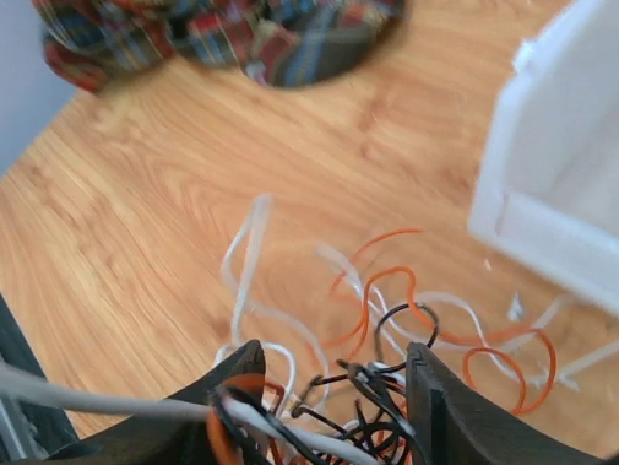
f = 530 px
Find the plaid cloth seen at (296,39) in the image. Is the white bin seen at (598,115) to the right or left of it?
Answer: right
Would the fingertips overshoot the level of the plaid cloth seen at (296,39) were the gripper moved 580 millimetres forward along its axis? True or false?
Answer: true
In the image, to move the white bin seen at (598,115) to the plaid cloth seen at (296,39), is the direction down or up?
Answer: up
